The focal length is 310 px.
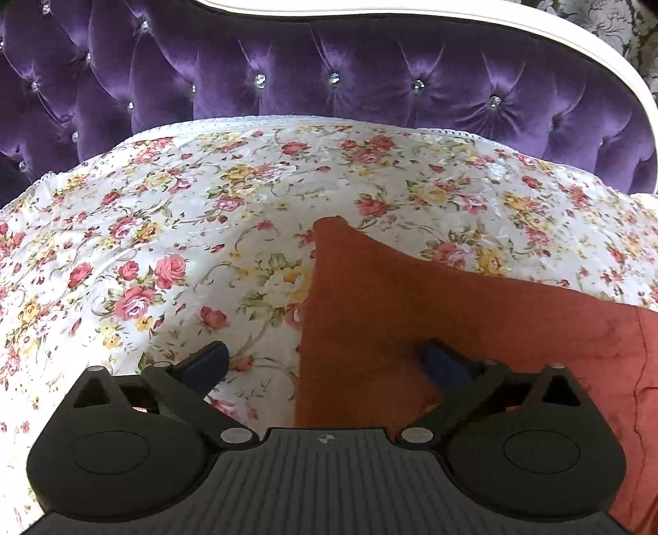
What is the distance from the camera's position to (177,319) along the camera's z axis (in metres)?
0.153

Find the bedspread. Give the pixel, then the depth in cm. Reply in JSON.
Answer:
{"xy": [144, 246], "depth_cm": 18.9}

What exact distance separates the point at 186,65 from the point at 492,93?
368mm

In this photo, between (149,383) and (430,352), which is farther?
(430,352)

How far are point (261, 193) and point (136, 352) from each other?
14.5 centimetres

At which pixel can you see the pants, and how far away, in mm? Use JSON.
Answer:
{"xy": [391, 312], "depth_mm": 149}

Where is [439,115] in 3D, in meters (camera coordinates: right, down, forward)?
(0.132, -0.186, 0.302)

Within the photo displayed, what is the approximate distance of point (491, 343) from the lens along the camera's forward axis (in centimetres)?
13.8

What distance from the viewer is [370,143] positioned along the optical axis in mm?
273

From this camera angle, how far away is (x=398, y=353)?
0.136m

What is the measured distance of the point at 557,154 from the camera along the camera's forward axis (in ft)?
0.946

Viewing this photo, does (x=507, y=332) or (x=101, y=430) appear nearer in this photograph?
(x=101, y=430)

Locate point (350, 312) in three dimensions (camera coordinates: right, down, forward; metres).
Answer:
(0.012, 0.017, 0.148)

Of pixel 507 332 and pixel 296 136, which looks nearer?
pixel 507 332

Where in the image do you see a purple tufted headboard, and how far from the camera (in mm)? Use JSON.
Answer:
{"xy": [329, 74], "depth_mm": 298}

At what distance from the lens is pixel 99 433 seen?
5.0 centimetres

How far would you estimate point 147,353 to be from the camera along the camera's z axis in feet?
0.451

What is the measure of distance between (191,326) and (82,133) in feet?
1.304

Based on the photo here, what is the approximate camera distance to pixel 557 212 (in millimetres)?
224

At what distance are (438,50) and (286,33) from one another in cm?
17.4
